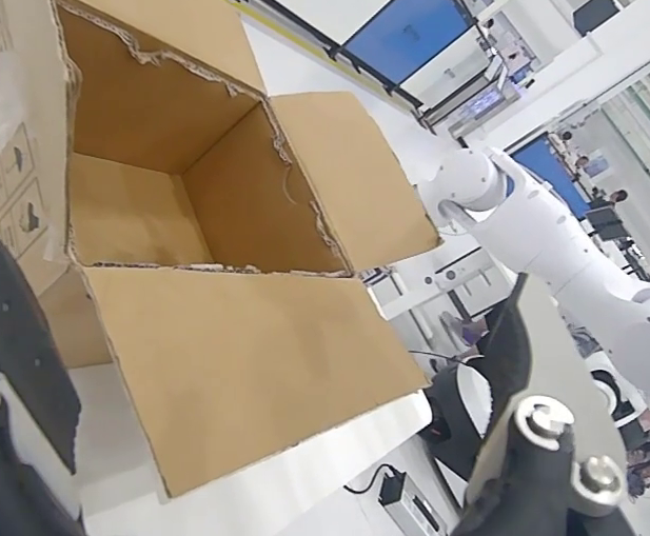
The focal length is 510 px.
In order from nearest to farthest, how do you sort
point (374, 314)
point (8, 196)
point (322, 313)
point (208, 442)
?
point (208, 442) < point (8, 196) < point (322, 313) < point (374, 314)

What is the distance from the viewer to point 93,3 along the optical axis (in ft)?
1.191

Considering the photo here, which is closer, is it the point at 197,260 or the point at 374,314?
the point at 374,314

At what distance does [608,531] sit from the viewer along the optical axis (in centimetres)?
8.2

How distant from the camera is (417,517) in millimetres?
1618

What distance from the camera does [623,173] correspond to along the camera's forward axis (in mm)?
6562

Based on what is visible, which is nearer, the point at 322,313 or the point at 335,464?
the point at 322,313

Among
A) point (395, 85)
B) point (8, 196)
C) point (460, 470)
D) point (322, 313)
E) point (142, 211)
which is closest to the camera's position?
point (8, 196)

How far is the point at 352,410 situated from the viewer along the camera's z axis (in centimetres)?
33.6

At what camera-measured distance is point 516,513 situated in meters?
0.075

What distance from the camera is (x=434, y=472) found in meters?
2.013

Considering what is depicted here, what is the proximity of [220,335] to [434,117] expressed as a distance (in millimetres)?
5881

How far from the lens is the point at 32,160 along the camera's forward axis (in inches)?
9.79

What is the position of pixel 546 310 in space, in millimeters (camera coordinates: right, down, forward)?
(46, 9, 112)

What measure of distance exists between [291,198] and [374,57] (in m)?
4.406

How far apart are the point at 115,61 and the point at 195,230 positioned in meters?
0.223

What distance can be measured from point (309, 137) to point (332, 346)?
26.8cm

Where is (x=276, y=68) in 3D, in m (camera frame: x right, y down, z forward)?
(-0.300, -1.258, 3.116)

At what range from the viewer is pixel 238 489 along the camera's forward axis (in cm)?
46.4

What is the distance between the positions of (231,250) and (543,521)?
20.15 inches

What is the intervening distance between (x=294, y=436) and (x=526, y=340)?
198mm

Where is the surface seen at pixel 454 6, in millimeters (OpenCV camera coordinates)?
(1109, -2248, 4359)

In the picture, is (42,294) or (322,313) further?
(322,313)
